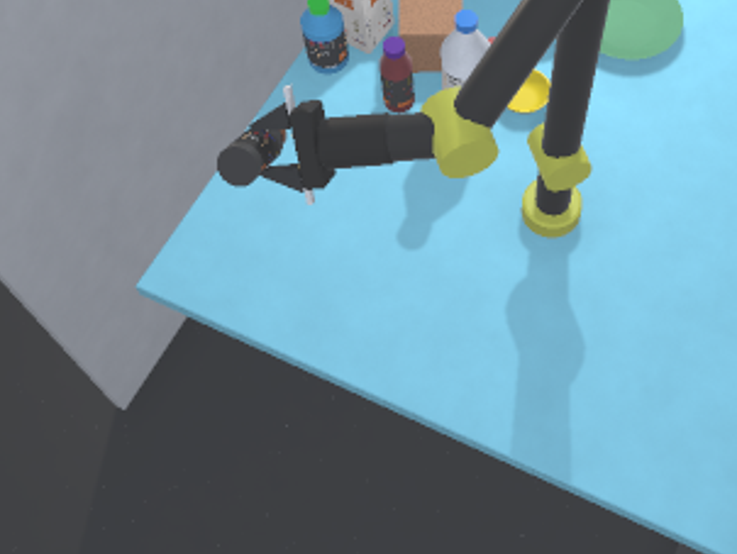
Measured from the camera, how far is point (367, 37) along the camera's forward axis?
152.2 cm

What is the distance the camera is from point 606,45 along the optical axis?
1522 mm

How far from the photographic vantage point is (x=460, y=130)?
3.270ft

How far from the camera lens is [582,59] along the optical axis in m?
1.067

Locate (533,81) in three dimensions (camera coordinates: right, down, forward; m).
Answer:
(0.246, -0.293, 1.499)

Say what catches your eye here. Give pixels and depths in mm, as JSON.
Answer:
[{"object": "bottle", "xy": [250, 157], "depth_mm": 1040}, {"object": "box", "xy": [428, 15], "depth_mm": 1470}, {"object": "plate", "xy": [640, 18], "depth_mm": 1545}]

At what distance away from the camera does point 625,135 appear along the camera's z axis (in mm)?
1456

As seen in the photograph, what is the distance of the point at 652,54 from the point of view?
1487 millimetres

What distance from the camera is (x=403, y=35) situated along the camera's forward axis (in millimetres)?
1458

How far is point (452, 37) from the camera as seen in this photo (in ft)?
4.379
